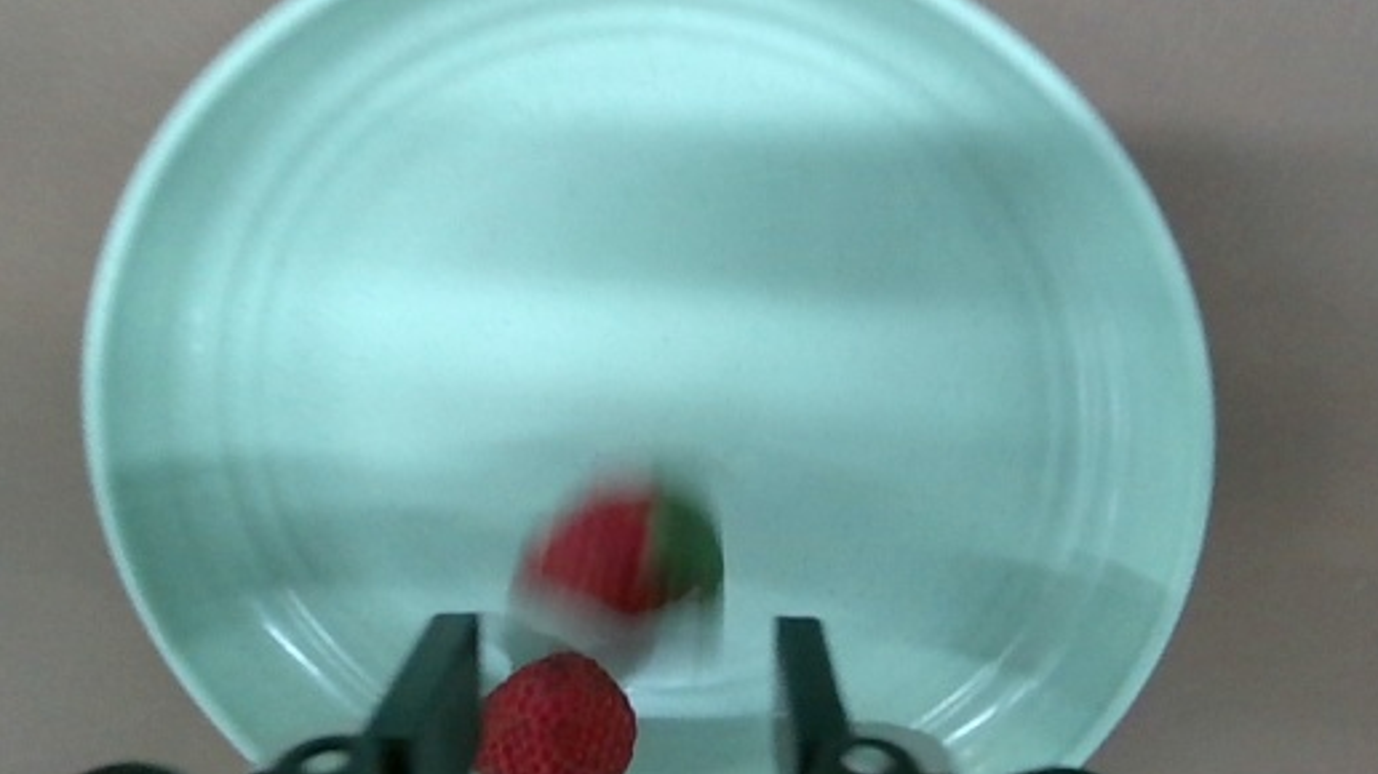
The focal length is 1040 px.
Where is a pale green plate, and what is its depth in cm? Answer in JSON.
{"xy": [628, 164], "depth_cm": 18.8}
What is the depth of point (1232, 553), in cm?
20.5
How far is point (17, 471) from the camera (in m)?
0.220
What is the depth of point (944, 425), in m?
0.198
